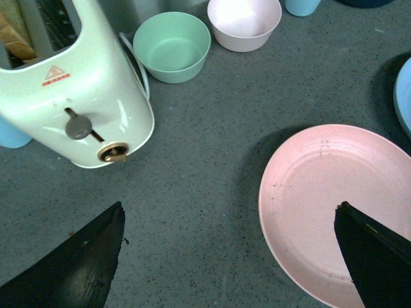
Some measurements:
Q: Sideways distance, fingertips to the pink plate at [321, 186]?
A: 14.8cm to the right
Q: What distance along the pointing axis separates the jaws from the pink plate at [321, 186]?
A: 20.1cm
